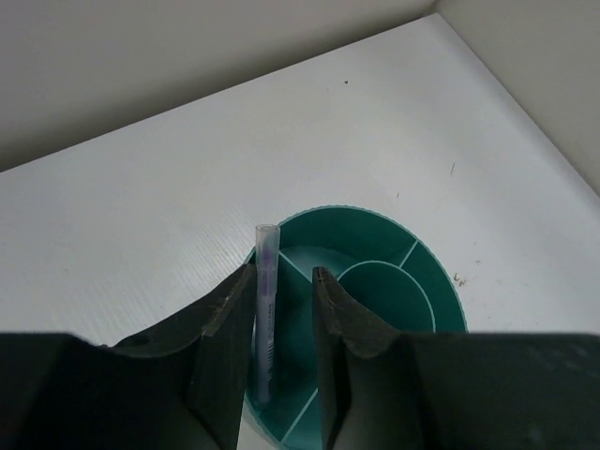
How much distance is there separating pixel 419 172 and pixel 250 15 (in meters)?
0.227

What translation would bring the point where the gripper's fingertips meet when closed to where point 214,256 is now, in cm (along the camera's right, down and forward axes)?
(-5.9, 0.3, 14.0)

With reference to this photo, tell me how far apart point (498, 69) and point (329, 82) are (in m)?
0.269

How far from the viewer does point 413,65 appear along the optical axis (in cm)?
46.4

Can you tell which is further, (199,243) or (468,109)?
(468,109)

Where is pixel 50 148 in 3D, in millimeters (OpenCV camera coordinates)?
(-203, -68, 299)

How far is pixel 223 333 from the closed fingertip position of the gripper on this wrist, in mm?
67

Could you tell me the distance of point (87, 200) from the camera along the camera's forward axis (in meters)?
0.276

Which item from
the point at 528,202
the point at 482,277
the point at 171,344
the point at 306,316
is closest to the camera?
the point at 171,344

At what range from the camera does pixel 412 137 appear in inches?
16.21

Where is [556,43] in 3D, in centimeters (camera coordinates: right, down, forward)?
(31.6, -22.7, 43.9)

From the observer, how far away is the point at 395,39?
0.473m

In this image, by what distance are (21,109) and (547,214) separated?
53.2 centimetres

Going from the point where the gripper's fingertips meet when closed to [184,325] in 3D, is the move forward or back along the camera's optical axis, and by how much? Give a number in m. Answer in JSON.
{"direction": "back", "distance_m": 0.065}

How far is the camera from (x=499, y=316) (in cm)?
35.7

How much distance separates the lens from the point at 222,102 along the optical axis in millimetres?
351

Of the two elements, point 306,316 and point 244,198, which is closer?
point 306,316

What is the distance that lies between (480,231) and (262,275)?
313mm

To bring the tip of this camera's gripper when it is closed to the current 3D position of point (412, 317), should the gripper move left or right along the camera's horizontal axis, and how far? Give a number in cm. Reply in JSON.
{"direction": "right", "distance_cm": 6.9}

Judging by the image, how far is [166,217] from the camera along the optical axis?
28.9 centimetres

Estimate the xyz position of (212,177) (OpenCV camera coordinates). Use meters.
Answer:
(-0.072, -0.046, 0.316)

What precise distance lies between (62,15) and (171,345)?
23.8 cm

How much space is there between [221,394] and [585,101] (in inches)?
21.97

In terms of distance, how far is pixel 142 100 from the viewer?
32.1cm

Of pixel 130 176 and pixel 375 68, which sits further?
pixel 375 68

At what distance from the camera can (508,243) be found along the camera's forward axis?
0.399 meters

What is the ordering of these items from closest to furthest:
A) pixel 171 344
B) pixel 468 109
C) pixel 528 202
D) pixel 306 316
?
pixel 171 344 < pixel 306 316 < pixel 528 202 < pixel 468 109
